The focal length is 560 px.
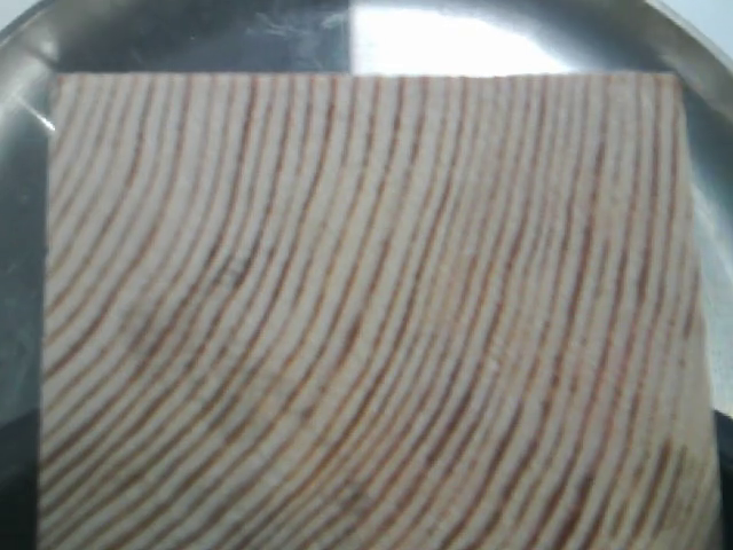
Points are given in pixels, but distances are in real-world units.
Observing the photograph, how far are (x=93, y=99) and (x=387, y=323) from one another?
1.73 inches

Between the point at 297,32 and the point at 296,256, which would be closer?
the point at 296,256

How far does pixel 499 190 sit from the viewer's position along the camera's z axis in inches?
2.75

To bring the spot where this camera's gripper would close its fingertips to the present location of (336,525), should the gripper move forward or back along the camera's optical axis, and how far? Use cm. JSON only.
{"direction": "back", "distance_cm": 5.6}

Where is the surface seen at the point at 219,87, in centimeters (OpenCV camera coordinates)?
(-1.8, -2.0, 6.8)

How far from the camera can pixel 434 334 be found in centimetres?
6.7

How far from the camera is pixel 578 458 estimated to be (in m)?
0.066

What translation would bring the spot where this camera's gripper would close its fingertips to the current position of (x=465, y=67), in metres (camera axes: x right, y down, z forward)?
(0.028, -0.086, 0.049)

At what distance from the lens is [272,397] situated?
2.58 inches

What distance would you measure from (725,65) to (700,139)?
0.069ft

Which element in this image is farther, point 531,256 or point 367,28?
point 367,28

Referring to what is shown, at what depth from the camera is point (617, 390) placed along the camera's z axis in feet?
0.220

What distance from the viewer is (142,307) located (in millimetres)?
68

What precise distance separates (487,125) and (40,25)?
15.3 cm

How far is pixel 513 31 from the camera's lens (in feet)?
0.562

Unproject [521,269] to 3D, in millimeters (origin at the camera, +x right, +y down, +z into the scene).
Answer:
(19, 2, 69)

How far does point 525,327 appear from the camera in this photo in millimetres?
68

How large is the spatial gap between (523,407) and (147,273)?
0.048 m

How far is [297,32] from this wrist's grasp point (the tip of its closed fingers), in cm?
11.3

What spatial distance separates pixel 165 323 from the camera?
0.068 metres

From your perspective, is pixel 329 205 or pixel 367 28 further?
pixel 367 28

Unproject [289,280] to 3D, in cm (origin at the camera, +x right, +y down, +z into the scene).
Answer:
(-0.9, 0.4, 6.8)

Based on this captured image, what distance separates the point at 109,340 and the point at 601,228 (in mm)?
61

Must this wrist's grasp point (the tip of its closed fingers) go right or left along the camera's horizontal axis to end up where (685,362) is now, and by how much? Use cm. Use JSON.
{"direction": "right", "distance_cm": 3.6}
